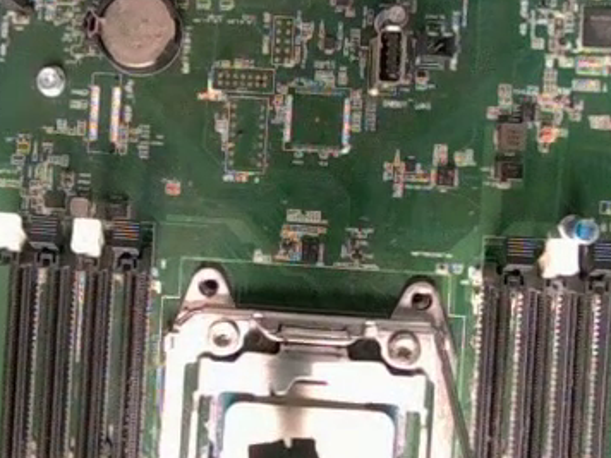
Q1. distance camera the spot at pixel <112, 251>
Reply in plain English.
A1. The image puts the spot at pixel <112, 251> at a depth of 17cm.

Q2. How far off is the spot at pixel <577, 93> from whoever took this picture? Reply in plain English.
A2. The spot at pixel <577, 93> sits 18cm from the camera.

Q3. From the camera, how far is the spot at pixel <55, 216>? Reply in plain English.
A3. The spot at pixel <55, 216> has a depth from the camera of 16cm.

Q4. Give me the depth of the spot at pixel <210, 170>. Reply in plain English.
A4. The spot at pixel <210, 170> has a depth from the camera of 18cm.

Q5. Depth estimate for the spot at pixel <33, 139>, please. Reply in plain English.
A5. The distance from the camera to the spot at pixel <33, 139> is 18cm.

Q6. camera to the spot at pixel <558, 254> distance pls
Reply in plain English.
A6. In camera coordinates, the spot at pixel <558, 254> has a depth of 17cm.

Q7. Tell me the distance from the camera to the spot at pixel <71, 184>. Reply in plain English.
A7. From the look of it, the spot at pixel <71, 184> is 18cm from the camera.

